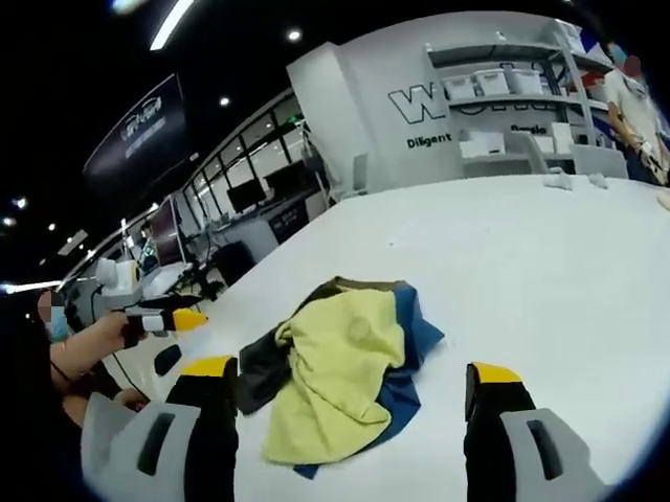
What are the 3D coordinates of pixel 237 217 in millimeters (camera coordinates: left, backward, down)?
(1451, -2615, -598)

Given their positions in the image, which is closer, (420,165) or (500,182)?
(500,182)

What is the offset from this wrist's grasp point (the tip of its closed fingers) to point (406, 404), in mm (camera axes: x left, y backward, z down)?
(-51, -63, 93)

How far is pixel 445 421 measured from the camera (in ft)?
0.521

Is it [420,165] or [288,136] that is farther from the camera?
[288,136]

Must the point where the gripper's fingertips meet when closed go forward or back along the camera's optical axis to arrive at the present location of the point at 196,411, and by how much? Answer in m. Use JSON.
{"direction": "back", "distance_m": 0.075}

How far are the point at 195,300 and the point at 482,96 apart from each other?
7.266ft

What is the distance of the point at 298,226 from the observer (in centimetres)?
246.0

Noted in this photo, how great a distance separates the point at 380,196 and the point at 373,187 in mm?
1573

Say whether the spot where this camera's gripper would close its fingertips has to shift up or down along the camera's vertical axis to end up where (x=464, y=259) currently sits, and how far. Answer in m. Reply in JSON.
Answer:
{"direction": "up", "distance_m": 0.060}

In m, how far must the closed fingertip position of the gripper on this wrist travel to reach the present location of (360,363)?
0.128

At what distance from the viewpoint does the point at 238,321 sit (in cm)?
45.1

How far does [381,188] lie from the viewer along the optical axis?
102.92 inches

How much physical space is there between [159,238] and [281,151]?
347.1 centimetres

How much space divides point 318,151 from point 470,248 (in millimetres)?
2454

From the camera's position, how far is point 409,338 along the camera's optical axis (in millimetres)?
237

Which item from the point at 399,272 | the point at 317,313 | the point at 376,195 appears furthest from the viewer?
the point at 376,195

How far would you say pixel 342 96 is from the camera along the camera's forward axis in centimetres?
201.1

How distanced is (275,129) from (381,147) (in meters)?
2.146

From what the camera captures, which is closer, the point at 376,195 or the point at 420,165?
the point at 376,195

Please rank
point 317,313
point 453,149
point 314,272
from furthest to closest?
point 453,149 > point 314,272 > point 317,313

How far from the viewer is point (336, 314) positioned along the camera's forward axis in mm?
297

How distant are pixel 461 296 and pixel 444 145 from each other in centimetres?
247.0

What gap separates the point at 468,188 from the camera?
732 mm

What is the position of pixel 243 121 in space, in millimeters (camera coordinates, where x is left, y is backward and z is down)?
(1950, -3198, -2643)

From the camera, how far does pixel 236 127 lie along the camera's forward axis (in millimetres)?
3303

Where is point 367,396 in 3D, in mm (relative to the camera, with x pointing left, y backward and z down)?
(-22, -203, 143)
